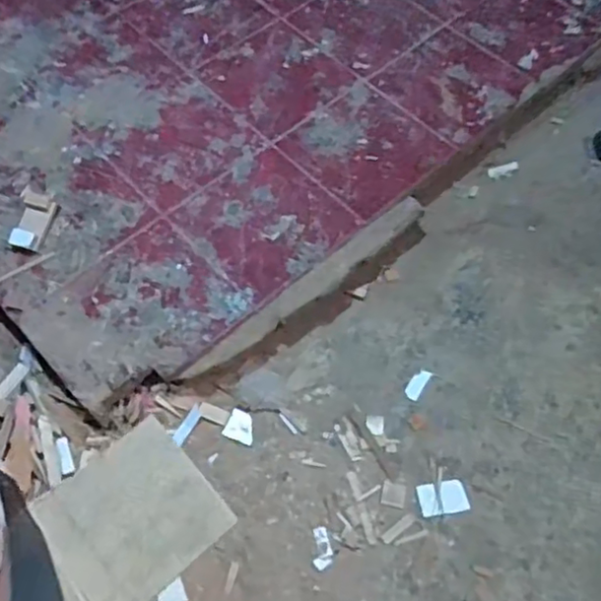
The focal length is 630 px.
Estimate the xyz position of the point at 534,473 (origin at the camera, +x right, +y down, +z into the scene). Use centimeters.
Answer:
(43.6, 32.2, 118.2)

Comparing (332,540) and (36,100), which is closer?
(332,540)

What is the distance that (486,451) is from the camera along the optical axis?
1.209m

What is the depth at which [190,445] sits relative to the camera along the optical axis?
1199mm

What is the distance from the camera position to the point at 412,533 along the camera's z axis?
114.1 cm

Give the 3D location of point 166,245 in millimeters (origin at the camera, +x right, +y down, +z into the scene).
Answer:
(-272, -111, 1282)

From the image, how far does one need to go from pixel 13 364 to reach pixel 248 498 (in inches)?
20.73

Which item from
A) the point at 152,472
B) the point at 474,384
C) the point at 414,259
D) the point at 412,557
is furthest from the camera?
the point at 414,259

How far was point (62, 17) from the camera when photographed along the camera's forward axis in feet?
5.172

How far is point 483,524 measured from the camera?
115.9 centimetres

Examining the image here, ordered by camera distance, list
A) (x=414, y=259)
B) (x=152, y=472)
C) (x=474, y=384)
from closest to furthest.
(x=152, y=472) → (x=474, y=384) → (x=414, y=259)

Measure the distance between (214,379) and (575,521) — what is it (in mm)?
711

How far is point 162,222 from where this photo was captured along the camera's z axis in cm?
130.8

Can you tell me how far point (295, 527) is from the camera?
115.4 centimetres

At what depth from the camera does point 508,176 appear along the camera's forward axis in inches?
57.57

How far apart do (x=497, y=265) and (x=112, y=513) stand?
110.9 cm

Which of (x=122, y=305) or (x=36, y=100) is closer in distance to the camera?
(x=122, y=305)

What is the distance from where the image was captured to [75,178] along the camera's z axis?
135.6 cm

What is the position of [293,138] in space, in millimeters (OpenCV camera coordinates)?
(-16, -360, 1408)

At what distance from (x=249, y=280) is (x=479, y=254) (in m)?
0.527

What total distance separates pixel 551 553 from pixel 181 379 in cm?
73.7

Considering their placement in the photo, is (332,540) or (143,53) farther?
(143,53)

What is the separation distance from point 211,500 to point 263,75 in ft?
4.012
